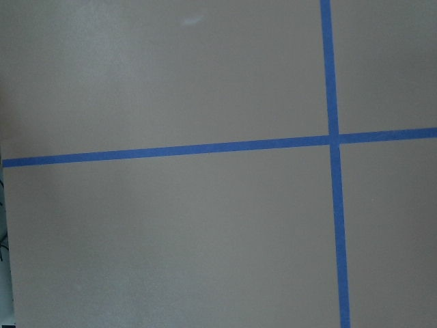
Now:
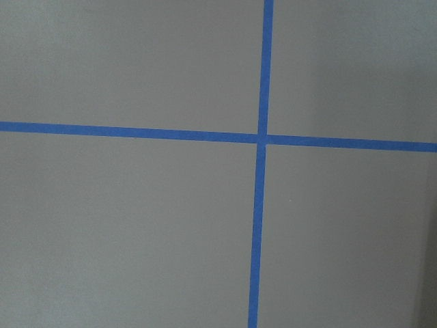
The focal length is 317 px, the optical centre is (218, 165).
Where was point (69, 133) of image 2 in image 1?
[150, 156]
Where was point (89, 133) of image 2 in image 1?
[167, 154]
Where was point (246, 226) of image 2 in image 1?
[327, 229]
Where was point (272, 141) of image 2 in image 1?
[345, 140]
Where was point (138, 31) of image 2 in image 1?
[201, 53]
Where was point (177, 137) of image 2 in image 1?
[248, 147]
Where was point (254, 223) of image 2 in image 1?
[335, 226]
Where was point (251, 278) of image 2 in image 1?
[338, 282]
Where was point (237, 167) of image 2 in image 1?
[312, 170]
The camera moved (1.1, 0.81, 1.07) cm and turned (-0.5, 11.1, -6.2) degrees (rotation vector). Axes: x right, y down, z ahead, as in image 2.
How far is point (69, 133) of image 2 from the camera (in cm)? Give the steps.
Match in image 1: (150, 156)
Lens distortion: small
With the camera's turn undone = (150, 156) rotated by (0.5, -11.1, 6.2) degrees = (84, 141)
Disparity in x = 84 - 69 = 15 px
Pixels from centre = 84 - 218 = -134 px
Depth = (focal length * move right - pixels from centre * move ahead) / disparity = (317 * 1.1 - (-134) * 1.07) / 15 = (348.7 - (-143.38)) / 15 = 492.08 / 15 = 32.8 cm
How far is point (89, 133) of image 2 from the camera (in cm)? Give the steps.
Match in image 1: (167, 154)
Lens distortion: small
With the camera's turn undone = (167, 154) rotated by (0.5, -11.1, 6.2) degrees = (103, 141)
Disparity in x = 103 - 89 = 14 px
Pixels from centre = 103 - 218 = -115 px
Depth = (focal length * move right - pixels from centre * move ahead) / disparity = (317 * 1.1 - (-115) * 1.07) / 14 = (348.7 - (-123.05)) / 14 = 471.75 / 14 = 33.7 cm
